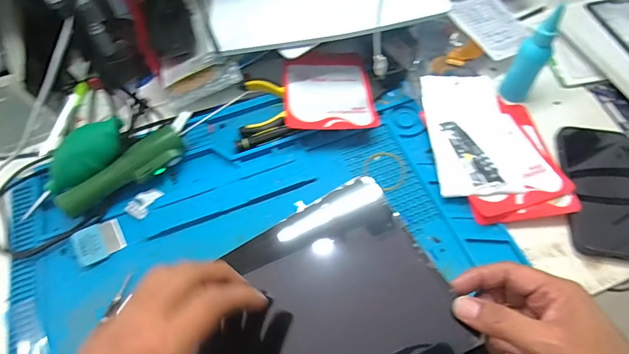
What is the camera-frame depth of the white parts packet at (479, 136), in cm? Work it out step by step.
Edges: (471, 77), (471, 195)
Physical span parallel to the image plane ≈ 13.3 cm
Span in pixels = 195 - 77 = 118 px
Focal length ≈ 380 px
Depth = focal length * physical span / span in pixels = 380 * 13.3 / 118 = 42.8 cm
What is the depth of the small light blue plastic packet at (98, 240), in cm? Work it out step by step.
Edges: (74, 252), (123, 232)
Physical span parallel to the image plane ≈ 5.4 cm
Span in pixels = sqrt((123 - 74)^2 + (252 - 232)^2) = 53 px
Depth = focal length * physical span / span in pixels = 380 * 5.4 / 53 = 38.7 cm
